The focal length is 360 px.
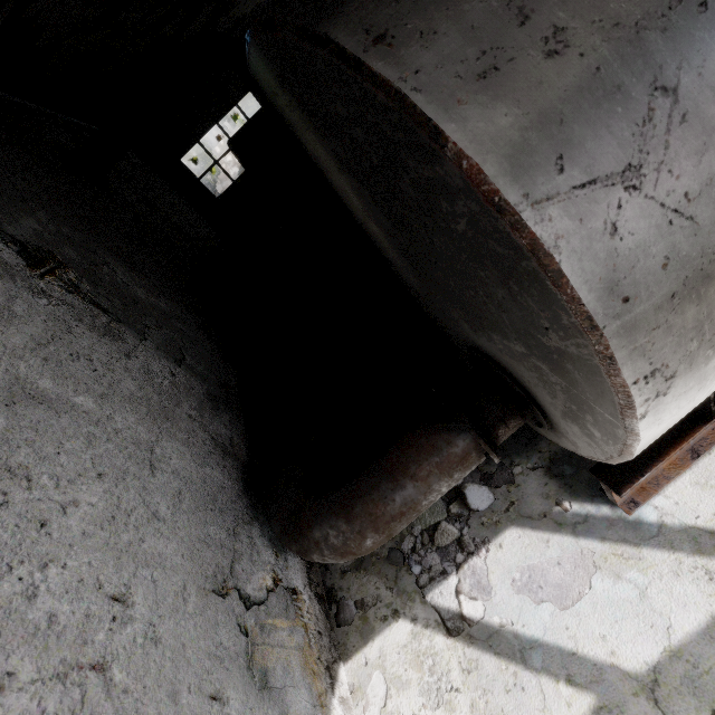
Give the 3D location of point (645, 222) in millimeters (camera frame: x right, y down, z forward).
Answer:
(909, -425, 1130)

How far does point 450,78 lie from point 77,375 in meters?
3.64

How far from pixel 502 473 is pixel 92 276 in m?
5.50

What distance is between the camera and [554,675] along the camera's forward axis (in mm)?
2408

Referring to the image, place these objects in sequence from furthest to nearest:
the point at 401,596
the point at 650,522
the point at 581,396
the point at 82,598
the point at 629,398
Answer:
the point at 401,596 > the point at 650,522 > the point at 82,598 > the point at 581,396 > the point at 629,398

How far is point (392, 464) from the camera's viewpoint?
2.76 m

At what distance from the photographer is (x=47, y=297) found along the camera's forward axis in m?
3.65

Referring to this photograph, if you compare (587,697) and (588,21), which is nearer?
(588,21)

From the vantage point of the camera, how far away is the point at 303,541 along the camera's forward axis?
2.92 metres

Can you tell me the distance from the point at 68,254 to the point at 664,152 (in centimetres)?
591

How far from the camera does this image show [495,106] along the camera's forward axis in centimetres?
109

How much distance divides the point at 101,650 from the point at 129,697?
0.90 feet

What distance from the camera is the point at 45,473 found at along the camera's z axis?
7.67ft

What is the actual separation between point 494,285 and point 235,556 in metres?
3.10

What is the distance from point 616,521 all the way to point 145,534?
3.51 m

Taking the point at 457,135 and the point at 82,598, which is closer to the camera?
the point at 457,135

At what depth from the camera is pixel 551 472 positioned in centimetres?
321

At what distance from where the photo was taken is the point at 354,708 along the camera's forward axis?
9.80ft

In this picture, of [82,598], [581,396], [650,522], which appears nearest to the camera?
[581,396]

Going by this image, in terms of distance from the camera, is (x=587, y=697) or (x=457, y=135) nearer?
(x=457, y=135)

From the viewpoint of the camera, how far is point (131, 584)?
2264 mm

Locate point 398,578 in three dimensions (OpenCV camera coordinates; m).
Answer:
(0.39, 2.13, 3.45)

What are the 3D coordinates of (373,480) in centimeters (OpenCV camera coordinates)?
(13, 96, 278)
